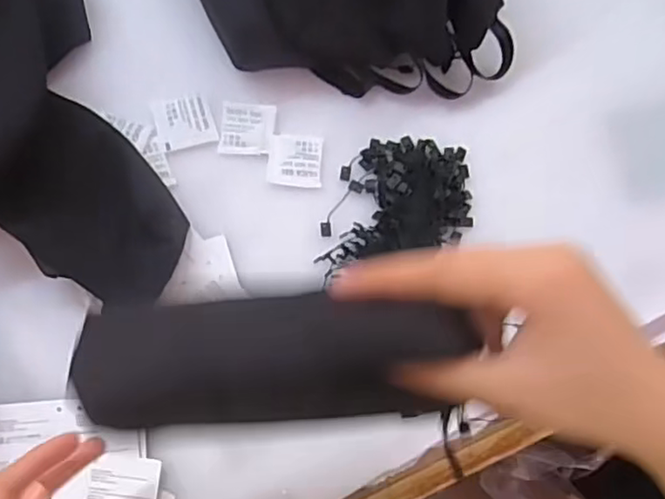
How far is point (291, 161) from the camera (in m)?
0.456
